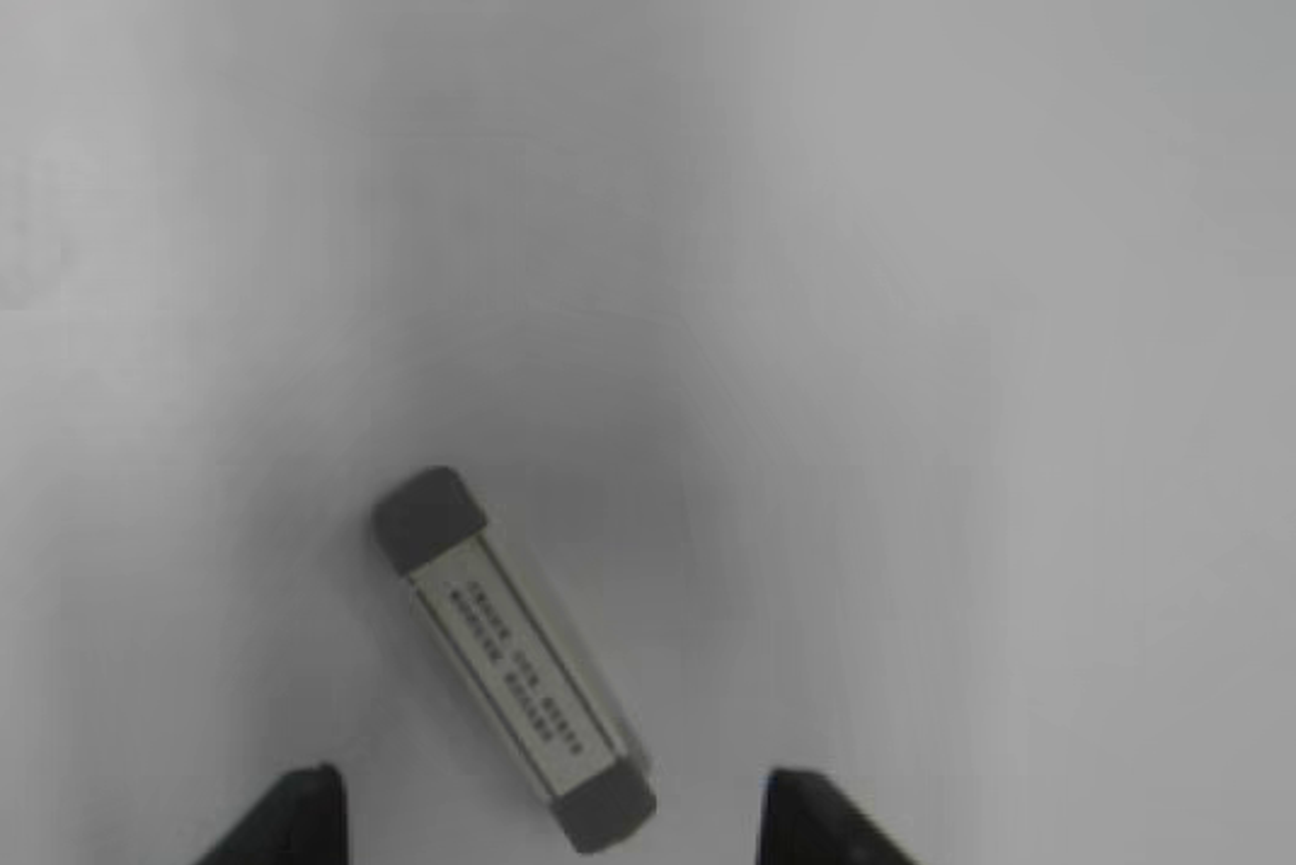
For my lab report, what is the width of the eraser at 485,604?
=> 0.7 inches.
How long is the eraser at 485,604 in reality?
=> 2.7 inches.
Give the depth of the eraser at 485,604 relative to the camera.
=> 7.2 inches.
